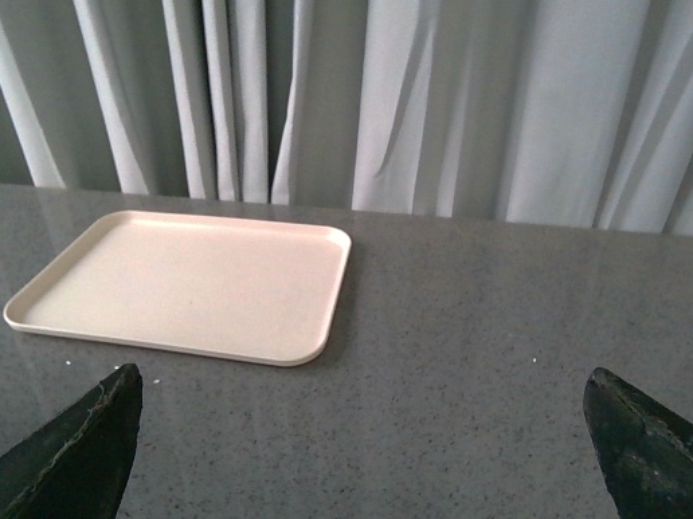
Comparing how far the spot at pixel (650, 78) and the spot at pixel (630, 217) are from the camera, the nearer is the spot at pixel (650, 78).
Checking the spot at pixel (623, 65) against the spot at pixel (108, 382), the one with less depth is the spot at pixel (108, 382).
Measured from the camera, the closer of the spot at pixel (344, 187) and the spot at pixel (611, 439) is the spot at pixel (611, 439).
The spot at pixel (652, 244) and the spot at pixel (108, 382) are 26.4 inches apart.
